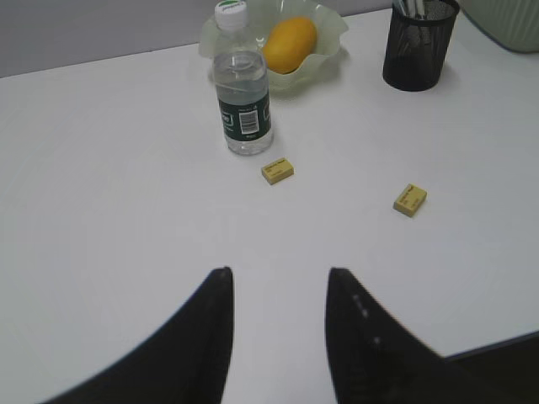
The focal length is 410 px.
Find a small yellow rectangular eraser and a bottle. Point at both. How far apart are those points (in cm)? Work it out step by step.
Small yellow rectangular eraser: pixel (413, 197), depth ≈ 43.2 cm
Bottle: pixel (240, 71), depth ≈ 42.3 cm
Difference across the image ≈ 22.0 cm
Depth difference = 43.2 − 42.3 = 0.9 cm
Straight-line distance = √(difference across the image² + depth difference²) = √(22.0² + 0.9²) = 22.0 cm
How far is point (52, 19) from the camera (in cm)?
61.0
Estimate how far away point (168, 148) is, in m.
0.52
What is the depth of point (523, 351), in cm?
34.3
